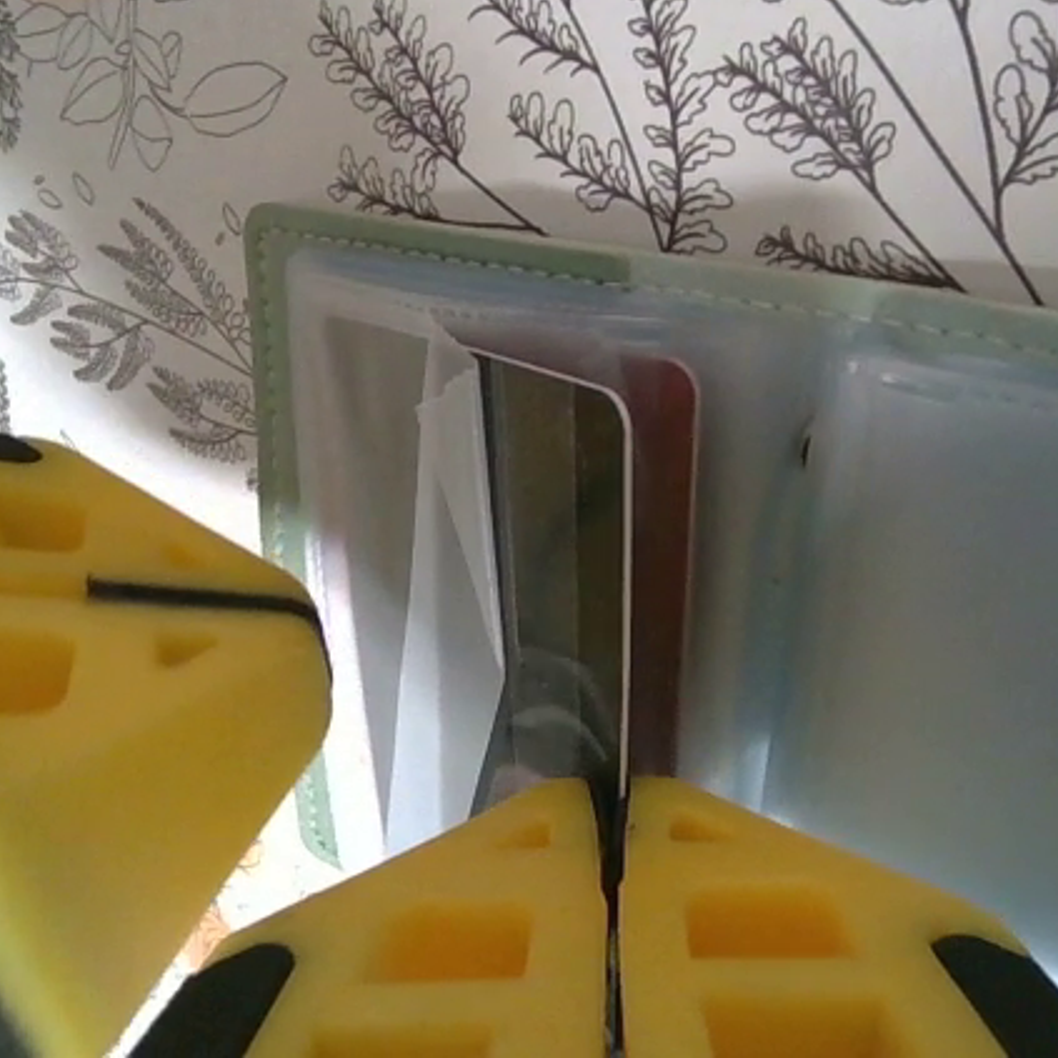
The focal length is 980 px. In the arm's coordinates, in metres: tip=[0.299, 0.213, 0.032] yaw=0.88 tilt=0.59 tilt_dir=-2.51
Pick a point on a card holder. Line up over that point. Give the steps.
Card holder: pixel (1044, 606)
Where the gripper would land: (672, 764)
Offset right in the picture ≈ 0.034 m
Offset up in the picture ≈ 0.024 m
Picture right, in the arm's axes = (cos(yaw), sin(yaw)) = (cos(0.88), sin(0.88)) = (0.637, 0.771)
Picture up, in the arm's axes = (-sin(yaw), cos(yaw)) = (-0.771, 0.637)
Move = offset right × picture right + offset up × picture up = 0.034 × (0.637, 0.771) + 0.024 × (-0.771, 0.637) = (0.003, 0.042) m
Target = tip + move = (0.299, 0.213) + (0.003, 0.042) = (0.302, 0.255) m
Length of the move = √(0.003² + 0.042²) = 0.042 m
Lined up to begin with (within 0.02 m)? 0.042 ≥ 0.02, so no
